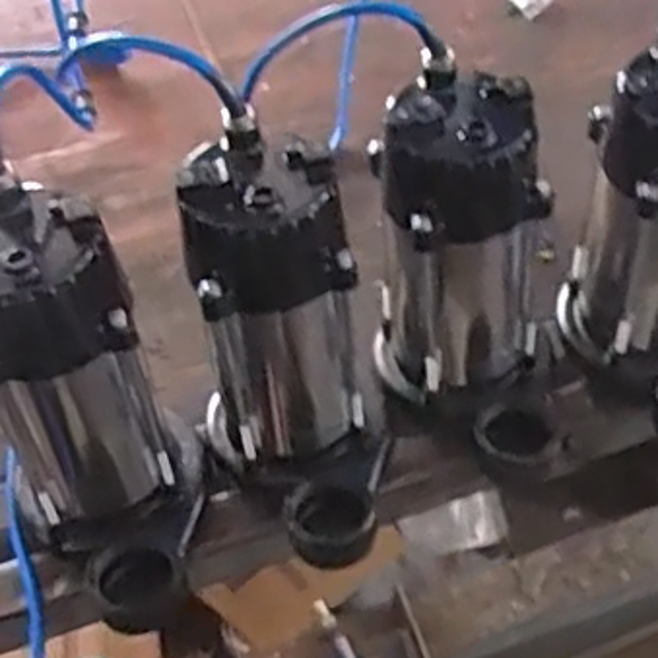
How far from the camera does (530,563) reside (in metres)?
0.674

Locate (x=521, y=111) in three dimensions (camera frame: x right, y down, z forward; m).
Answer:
(0.107, -0.120, 0.604)

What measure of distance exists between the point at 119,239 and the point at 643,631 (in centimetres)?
49.1

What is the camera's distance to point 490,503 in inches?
56.88

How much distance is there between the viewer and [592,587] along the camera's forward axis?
0.670 meters

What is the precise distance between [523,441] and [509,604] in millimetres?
101

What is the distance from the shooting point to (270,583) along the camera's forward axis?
4.017ft

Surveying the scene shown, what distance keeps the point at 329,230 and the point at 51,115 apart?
18.95 inches

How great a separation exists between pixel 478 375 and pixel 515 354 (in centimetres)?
2.9

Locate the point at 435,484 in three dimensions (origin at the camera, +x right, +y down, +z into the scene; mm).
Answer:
(74, 107, 755)

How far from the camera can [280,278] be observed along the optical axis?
592 millimetres

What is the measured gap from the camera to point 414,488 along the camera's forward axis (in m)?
0.748

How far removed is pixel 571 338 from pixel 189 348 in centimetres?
28.0

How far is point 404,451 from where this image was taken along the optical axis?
735mm

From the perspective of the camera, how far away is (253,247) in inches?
22.91

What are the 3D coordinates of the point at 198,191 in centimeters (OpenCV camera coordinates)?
(-6.6, -7.1, 57.4)

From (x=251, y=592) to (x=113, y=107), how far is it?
0.564 meters

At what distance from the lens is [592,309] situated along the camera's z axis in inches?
29.24
